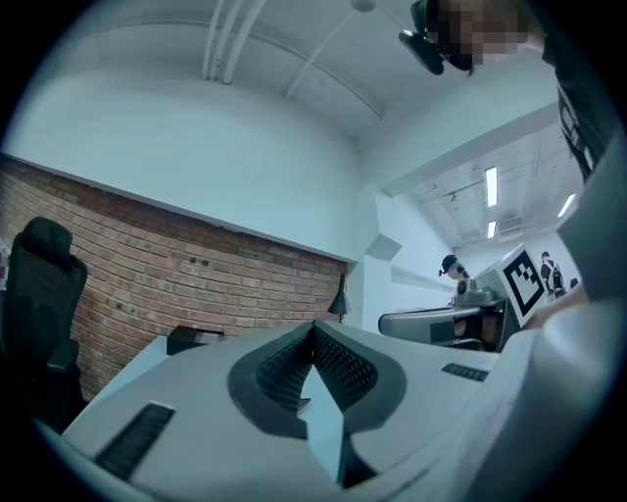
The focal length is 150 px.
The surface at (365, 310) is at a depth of 101 centimetres.
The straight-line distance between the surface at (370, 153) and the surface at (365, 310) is 165 centimetres.
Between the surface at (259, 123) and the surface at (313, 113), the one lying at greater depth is the surface at (313, 113).
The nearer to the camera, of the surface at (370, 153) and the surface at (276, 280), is the surface at (276, 280).
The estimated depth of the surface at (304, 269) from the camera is 102 centimetres.
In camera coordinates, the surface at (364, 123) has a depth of 147 centimetres.
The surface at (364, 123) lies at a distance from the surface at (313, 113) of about 65 centimetres.
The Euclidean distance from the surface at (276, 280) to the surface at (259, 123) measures 121 centimetres.
